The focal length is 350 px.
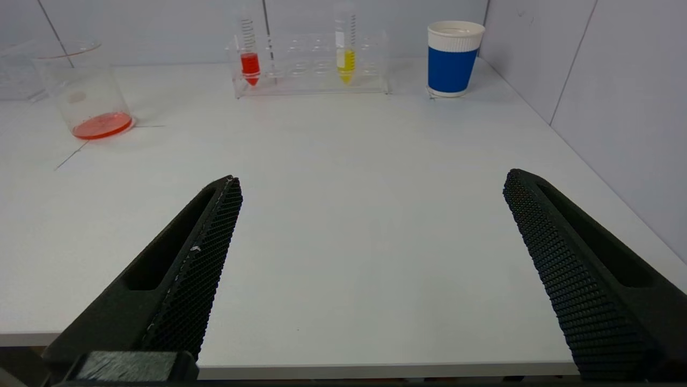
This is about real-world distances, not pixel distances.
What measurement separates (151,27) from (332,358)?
27.23 inches

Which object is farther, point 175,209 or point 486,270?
point 175,209

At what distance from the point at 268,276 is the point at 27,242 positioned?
0.737ft

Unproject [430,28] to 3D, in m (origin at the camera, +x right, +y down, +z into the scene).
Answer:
(0.118, -0.236, 0.485)

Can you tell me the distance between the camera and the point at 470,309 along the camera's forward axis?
0.787ft

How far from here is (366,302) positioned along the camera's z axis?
0.814 ft

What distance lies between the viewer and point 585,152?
379 mm

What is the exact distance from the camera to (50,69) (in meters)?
0.381

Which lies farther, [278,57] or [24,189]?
[278,57]

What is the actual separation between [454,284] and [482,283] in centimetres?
2.1

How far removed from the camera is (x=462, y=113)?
47.8 cm

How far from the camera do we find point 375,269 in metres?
0.272

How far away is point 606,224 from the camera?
303mm

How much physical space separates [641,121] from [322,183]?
29.1 centimetres

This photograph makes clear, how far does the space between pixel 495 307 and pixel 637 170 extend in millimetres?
197

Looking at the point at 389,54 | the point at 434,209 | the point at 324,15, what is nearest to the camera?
the point at 434,209

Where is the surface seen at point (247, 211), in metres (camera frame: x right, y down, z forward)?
(-0.093, 0.013, 0.330)

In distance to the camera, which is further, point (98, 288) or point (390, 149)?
point (390, 149)

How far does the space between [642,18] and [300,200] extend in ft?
1.104

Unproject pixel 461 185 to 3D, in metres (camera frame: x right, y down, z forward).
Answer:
(0.116, -0.013, 0.352)

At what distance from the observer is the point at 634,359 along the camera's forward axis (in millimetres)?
66

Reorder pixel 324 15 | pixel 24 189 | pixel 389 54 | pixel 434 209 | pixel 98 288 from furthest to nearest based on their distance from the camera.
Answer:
pixel 389 54
pixel 324 15
pixel 24 189
pixel 434 209
pixel 98 288

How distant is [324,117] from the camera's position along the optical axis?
0.478 m
